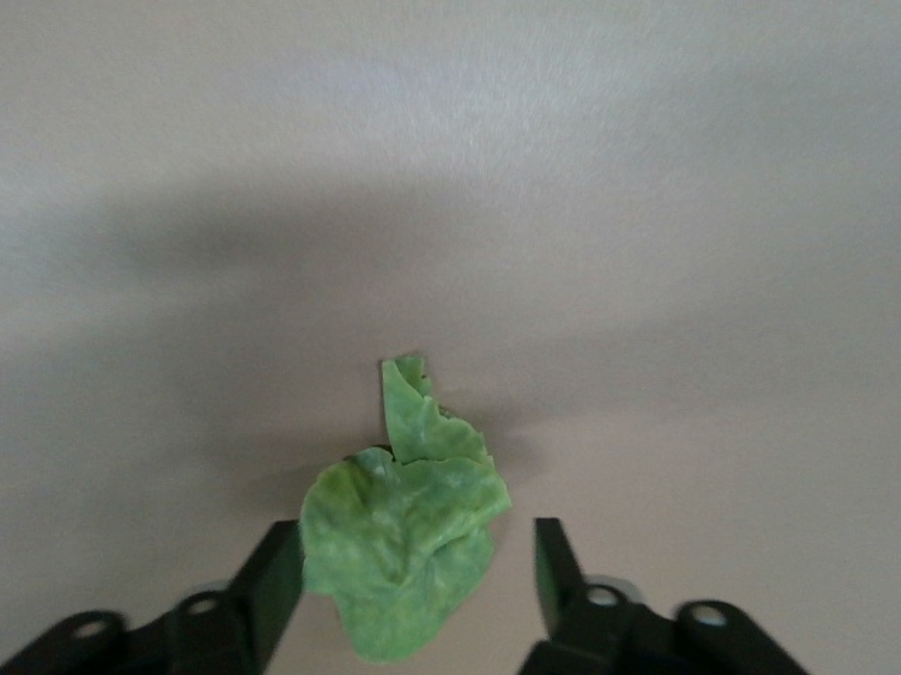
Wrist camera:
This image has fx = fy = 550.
**Approach-axis distance from fingertips to the lettuce near (403, 540), please. Report lengths in m. Tell me briefly.**
Looks like 0.054 metres.

**Please give the horizontal and the vertical move that line up the jaws with the lettuce near (403, 540). Report lengths in m. Answer in a sentence.**
The move is 0.009 metres to the left and 0.028 metres down.

